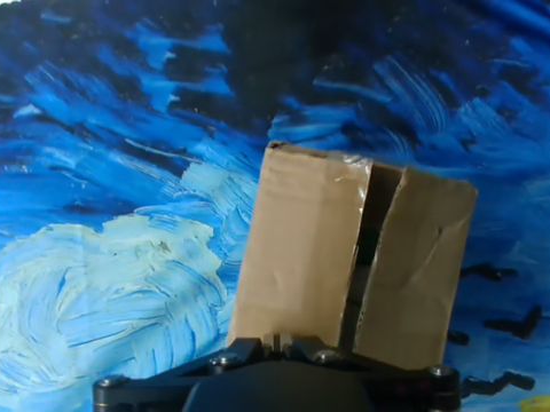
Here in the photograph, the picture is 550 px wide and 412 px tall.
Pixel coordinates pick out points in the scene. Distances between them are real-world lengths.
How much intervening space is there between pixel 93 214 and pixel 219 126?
0.122 meters

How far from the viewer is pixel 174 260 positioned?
40.7cm

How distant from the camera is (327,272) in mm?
259

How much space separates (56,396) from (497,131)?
1.340ft

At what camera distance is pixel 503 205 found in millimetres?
402

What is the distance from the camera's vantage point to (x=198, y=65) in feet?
1.336

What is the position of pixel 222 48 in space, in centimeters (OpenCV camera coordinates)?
(-4.1, -12.6, 40.7)

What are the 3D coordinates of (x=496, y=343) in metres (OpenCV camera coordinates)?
(0.178, 0.110, 0.404)

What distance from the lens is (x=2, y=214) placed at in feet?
1.338

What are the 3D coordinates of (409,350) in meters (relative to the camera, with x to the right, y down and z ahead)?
(0.068, 0.073, 0.256)

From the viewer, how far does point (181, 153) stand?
1.335 ft

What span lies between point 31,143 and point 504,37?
15.16 inches

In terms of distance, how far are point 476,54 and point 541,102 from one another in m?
0.065

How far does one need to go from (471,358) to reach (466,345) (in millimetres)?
12

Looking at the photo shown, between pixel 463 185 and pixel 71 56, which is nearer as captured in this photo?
pixel 463 185

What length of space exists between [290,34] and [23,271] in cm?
28.3

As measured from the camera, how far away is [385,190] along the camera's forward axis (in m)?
0.263

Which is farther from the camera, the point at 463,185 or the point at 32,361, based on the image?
the point at 32,361

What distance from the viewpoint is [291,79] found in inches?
16.00

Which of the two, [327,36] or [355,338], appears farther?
[327,36]

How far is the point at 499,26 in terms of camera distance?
1.311 feet
